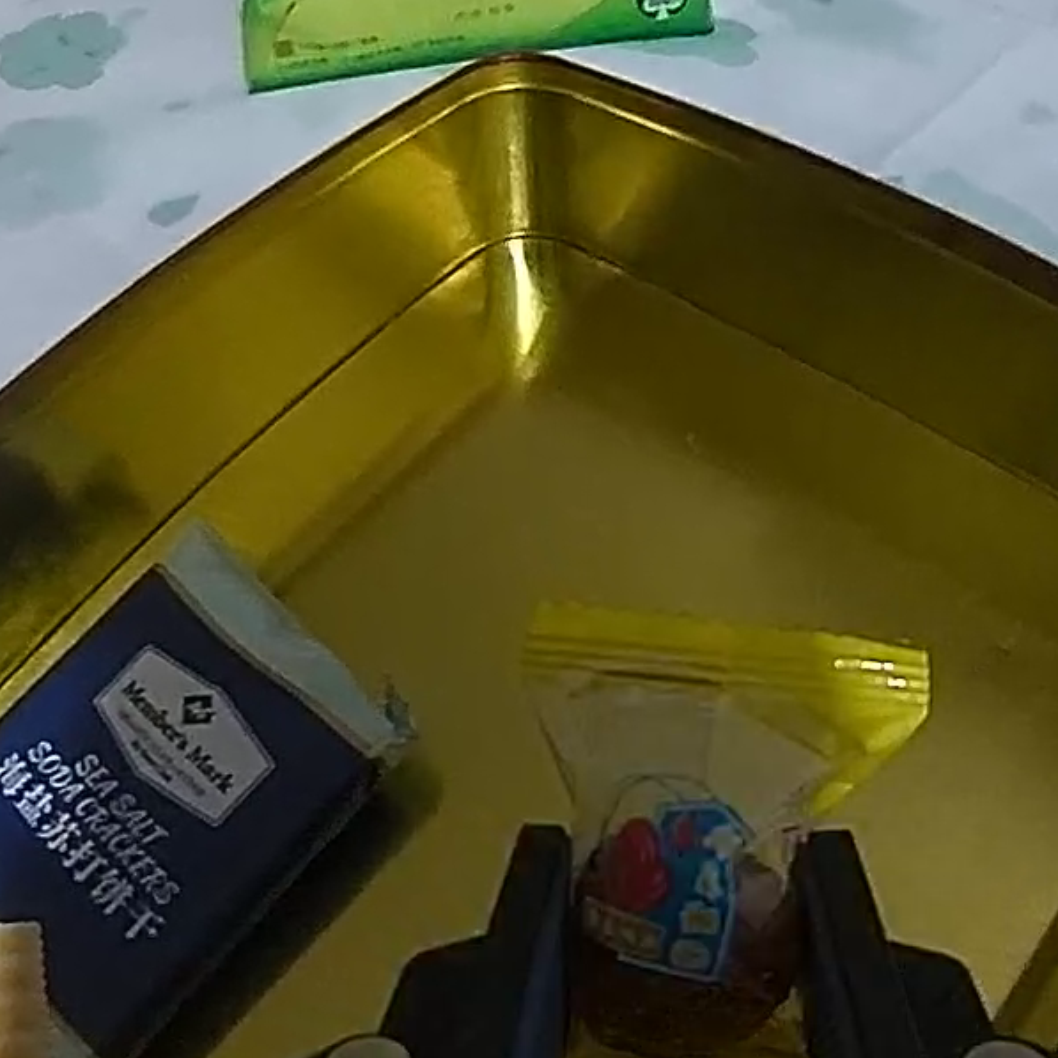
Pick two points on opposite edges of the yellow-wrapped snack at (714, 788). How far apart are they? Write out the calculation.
Actual span ≈ 4.7 cm
Endpoints: (685, 1057), (732, 624)
Span in the image = √((732 - 685)² + (1057 - 624)²) = 436 px
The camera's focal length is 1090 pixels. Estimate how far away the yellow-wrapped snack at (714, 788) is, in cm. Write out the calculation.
Distance from the camera = focal length · actual span / span in the image = 1090 · 4.7 / 436 = 11.8 cm
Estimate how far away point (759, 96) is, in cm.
27.4
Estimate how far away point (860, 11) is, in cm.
30.8
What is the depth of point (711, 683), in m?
0.116
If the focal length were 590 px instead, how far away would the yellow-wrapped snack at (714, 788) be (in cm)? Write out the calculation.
Distance from the camera = focal length · actual span / span in the image = 590 · 4.7 / 436 = 6.4 cm
